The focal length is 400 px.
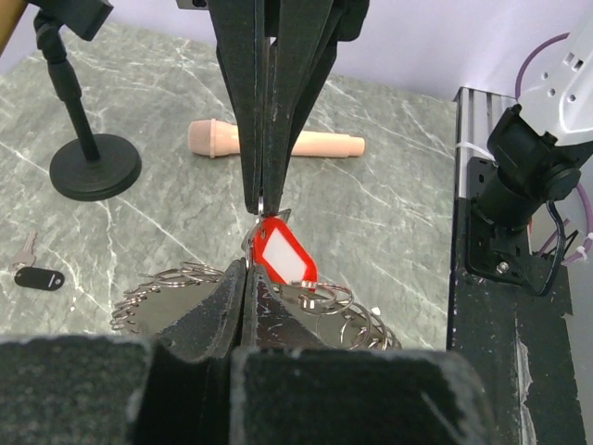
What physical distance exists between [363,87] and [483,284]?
382mm

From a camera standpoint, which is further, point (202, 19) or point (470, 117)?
point (202, 19)

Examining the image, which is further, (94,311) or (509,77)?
(509,77)

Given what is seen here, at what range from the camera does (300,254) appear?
0.173m

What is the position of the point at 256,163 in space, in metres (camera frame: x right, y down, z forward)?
(-0.014, -0.020, 0.139)

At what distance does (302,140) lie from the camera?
53.3 centimetres

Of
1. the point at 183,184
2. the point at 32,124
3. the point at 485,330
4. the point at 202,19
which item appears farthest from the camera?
the point at 202,19

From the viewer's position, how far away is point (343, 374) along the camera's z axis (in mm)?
32

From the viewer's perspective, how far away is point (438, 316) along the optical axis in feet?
1.395

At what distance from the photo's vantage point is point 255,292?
108 millimetres

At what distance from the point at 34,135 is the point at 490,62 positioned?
27.75 inches

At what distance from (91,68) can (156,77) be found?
0.111 m

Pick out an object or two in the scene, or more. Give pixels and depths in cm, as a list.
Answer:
- red-tagged key [283,260]: 16.6 cm
- black microphone stand [94,167]: 47.3 cm
- black-tagged key [42,276]: 38.9 cm

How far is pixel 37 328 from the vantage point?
0.360m

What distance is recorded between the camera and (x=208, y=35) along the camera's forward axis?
0.748 meters

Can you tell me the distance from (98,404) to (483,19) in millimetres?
740

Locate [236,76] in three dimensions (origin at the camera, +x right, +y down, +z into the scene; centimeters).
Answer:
(-1.9, -4.6, 12.4)

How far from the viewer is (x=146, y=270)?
415 mm
